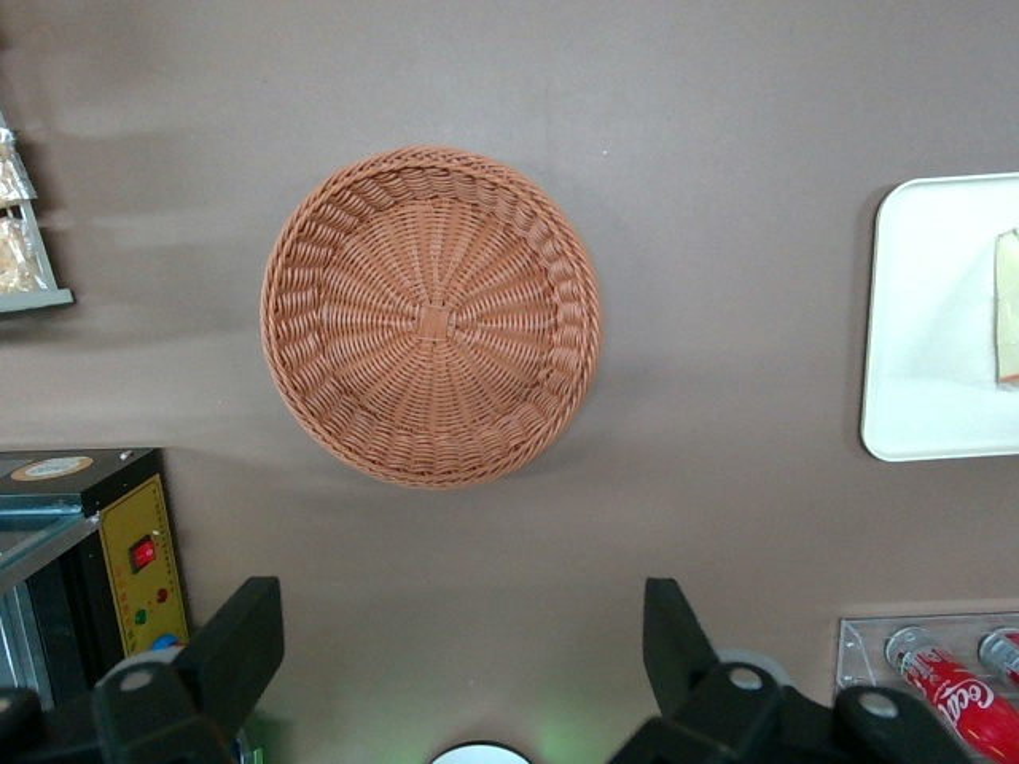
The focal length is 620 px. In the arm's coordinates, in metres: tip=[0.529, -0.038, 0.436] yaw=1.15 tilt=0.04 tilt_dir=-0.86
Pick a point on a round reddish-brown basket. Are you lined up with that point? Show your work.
Round reddish-brown basket: at (430, 317)
Spot straight below the gripper: (505, 354)
Offset right in the picture ~ -0.069 m
Offset up in the picture ~ 0.036 m
Picture right, in the arm's axes = (cos(yaw), sin(yaw)) = (cos(1.15), sin(1.15)) = (0.408, 0.913)
Picture up, in the arm's axes = (-sin(yaw), cos(yaw)) = (-0.913, 0.408)
Move = offset right * picture right + offset up * picture up = -0.069 * (0.408, 0.913) + 0.036 * (-0.913, 0.408) = (-0.061, -0.048) m
Target = tip + move = (0.529, -0.038) + (-0.061, -0.048) = (0.468, -0.086) m
Distance to move = sqrt((-0.061)**2 + (-0.048)**2) = 0.078 m
Lined up (within 0.02 m)? 0.078 >= 0.02, so no
